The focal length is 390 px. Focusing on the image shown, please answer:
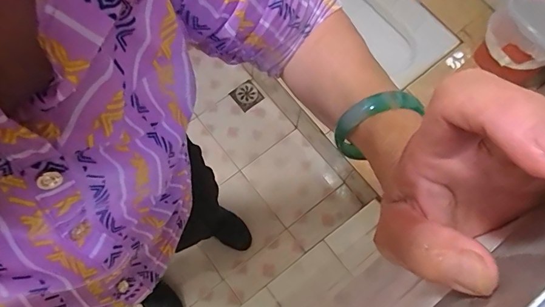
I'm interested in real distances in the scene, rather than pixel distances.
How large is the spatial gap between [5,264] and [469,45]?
1.358m

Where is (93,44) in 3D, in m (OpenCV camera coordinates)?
(-0.076, -0.046, 0.167)

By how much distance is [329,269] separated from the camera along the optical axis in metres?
1.244

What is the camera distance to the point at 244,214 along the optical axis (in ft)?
4.272

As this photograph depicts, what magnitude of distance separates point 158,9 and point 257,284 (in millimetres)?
1111

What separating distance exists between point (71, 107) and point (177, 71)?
0.091m

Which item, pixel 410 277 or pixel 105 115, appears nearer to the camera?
pixel 105 115

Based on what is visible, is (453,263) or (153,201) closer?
(453,263)

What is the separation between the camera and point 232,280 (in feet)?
4.008

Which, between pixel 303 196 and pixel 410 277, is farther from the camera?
pixel 303 196

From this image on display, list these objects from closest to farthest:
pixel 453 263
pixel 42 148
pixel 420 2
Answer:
pixel 453 263 → pixel 42 148 → pixel 420 2

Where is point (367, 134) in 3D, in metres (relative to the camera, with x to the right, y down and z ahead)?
(0.060, -0.012, 0.248)

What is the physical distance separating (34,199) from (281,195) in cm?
118.1

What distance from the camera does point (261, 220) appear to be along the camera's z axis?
130.0 cm

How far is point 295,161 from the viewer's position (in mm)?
1374

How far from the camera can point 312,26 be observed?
318 mm

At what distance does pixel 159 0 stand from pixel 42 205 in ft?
0.439

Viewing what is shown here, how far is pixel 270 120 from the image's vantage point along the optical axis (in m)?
1.395

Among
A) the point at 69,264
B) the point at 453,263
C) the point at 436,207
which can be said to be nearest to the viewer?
the point at 453,263

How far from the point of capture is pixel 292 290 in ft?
4.054

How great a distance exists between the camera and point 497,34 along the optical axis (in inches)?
43.16

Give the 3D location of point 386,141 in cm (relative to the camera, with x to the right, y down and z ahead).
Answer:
(6.9, -0.7, 23.9)

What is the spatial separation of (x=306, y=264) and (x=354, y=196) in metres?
0.275
